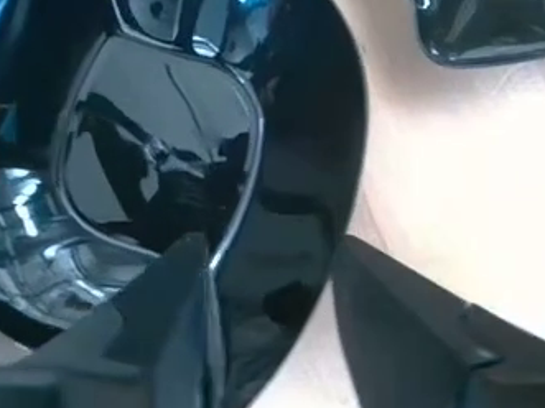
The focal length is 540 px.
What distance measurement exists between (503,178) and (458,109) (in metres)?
0.02

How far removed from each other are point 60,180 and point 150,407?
0.215 ft

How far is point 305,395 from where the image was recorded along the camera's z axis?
12.6 centimetres

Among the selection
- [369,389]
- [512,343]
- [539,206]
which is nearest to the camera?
[512,343]

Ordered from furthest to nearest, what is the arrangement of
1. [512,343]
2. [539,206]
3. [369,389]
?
[539,206], [369,389], [512,343]

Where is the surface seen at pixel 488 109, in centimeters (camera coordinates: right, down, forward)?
(5.0, -2.2, 12.7)

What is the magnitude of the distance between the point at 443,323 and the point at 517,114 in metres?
0.07

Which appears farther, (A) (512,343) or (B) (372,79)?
(B) (372,79)

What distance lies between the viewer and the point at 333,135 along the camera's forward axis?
108 mm

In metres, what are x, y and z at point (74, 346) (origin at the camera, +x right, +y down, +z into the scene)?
(-0.023, 0.017, 0.061)

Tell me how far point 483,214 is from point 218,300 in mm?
66

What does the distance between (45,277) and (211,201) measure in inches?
1.43

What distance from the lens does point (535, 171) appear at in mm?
126

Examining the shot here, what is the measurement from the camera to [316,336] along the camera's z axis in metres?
0.13

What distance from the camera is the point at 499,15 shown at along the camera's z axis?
0.352ft

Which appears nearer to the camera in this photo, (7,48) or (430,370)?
(430,370)

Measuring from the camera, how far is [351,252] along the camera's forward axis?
4.00 inches

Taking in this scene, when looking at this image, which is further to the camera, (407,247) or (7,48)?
(407,247)

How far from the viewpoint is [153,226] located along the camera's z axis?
0.11m

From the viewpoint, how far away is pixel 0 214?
103 mm

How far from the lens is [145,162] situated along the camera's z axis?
0.11m

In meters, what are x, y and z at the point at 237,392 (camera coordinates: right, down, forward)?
(-0.007, 0.035, 0.100)

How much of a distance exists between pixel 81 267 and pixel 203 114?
1.57 inches
